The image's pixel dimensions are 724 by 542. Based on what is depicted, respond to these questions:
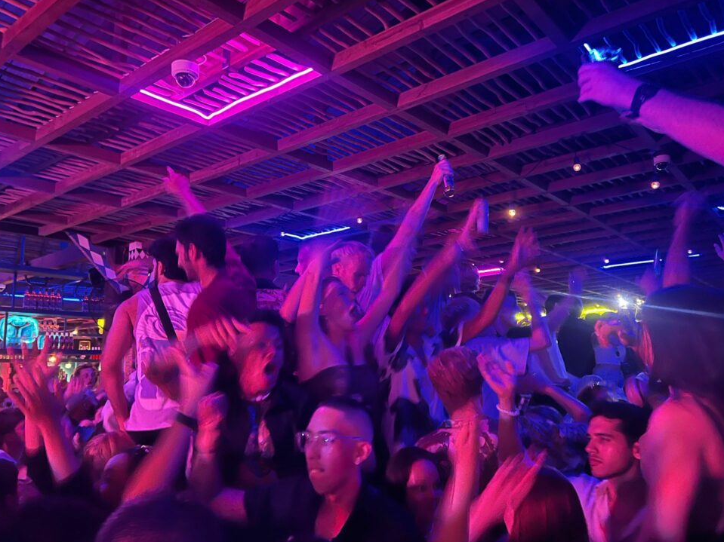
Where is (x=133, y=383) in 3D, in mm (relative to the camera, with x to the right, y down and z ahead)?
(-1219, 599, 3030)

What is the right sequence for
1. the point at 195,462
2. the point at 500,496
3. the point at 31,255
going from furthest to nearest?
the point at 31,255 > the point at 195,462 > the point at 500,496

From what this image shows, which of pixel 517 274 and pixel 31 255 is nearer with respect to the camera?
pixel 517 274

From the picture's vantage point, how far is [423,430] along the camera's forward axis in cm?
251

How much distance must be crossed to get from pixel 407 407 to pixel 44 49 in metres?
3.47

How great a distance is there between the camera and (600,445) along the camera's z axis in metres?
1.88

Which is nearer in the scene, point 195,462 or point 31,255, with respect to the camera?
point 195,462

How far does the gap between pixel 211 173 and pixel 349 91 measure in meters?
2.24

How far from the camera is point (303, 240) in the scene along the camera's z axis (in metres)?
9.41

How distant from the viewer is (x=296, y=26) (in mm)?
3697

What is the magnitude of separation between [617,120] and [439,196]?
2.53 metres

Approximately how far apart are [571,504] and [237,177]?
5814mm

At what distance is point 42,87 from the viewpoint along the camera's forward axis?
4411 millimetres

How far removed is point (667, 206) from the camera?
309 inches

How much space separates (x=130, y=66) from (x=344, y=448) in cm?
348

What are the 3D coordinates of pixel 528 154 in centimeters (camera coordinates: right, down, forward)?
(177, -124, 604)

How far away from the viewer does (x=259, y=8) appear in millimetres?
3244

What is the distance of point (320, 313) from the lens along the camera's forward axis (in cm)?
236

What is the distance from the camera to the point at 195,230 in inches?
88.1

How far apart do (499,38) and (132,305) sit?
293cm

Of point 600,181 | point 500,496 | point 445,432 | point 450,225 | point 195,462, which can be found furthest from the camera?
point 450,225

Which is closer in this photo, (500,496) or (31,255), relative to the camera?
(500,496)

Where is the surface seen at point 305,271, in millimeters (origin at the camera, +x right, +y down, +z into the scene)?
(-226, 3, 2268)
